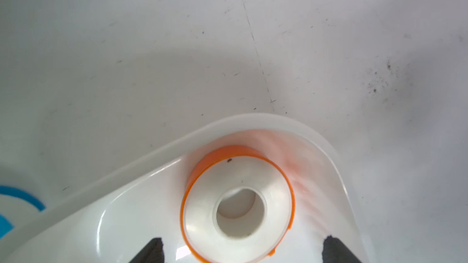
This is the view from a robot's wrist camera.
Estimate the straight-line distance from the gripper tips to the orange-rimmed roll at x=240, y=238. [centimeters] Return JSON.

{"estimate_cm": 4}

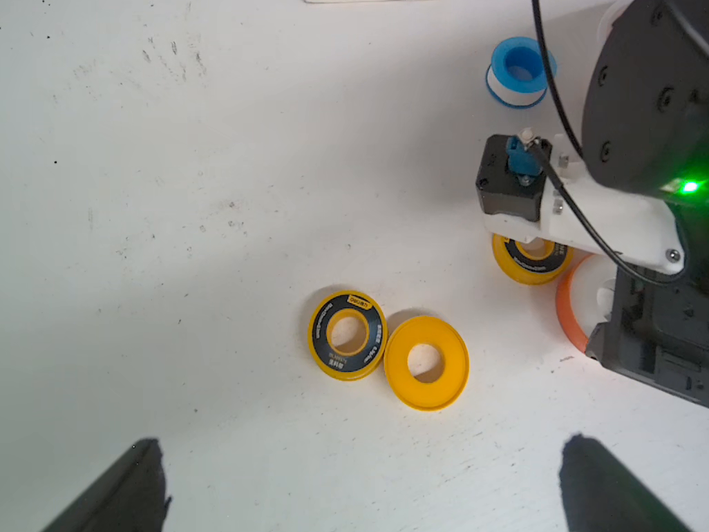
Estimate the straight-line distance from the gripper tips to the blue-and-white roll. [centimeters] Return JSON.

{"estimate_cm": 34}

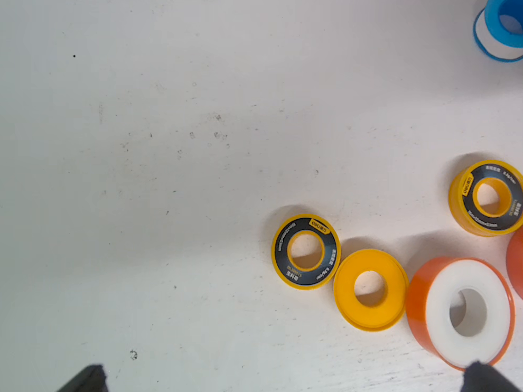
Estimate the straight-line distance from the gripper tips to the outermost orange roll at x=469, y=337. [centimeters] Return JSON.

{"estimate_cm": 20}

